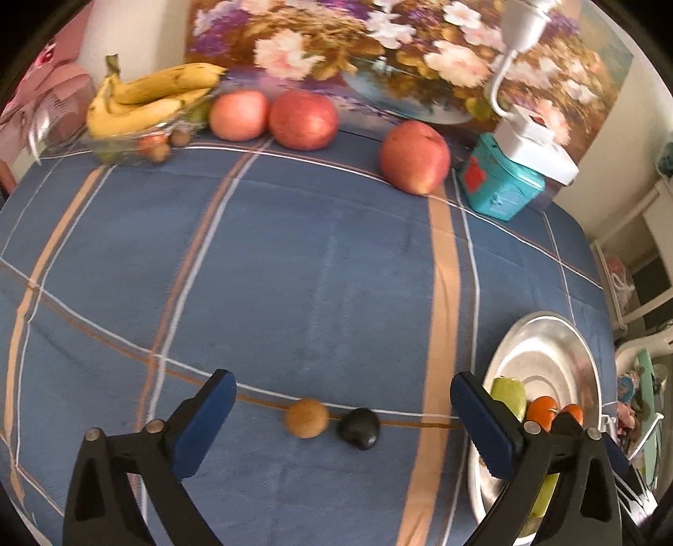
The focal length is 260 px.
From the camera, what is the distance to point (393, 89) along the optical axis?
0.231m

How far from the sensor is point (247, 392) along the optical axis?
0.155 m

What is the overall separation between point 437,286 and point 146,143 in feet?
1.128

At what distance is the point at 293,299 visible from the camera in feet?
0.606

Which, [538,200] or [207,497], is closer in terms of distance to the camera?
[207,497]

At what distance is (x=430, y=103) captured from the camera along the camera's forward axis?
0.779 ft

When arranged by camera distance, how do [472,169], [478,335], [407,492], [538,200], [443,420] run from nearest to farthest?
[407,492]
[443,420]
[478,335]
[472,169]
[538,200]

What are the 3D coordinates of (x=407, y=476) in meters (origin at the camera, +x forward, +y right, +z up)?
(0.149, 0.049, -0.132)

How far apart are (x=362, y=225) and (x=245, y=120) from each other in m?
0.178

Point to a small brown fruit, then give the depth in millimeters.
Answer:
(306, 418), 138 millimeters

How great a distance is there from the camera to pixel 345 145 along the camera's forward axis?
0.902 feet

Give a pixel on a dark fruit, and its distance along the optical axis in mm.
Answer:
(359,429), 142 mm

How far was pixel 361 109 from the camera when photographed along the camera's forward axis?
26.1 centimetres

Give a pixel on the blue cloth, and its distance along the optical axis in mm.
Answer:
(316,273), 195 mm

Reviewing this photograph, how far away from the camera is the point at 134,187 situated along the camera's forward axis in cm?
19.6

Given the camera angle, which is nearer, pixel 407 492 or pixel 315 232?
pixel 407 492

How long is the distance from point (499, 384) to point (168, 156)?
40.0cm

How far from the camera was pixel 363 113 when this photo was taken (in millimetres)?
265

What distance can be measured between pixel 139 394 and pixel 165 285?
87 millimetres

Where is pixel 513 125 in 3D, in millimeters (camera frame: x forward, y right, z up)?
(176, 176, 173)
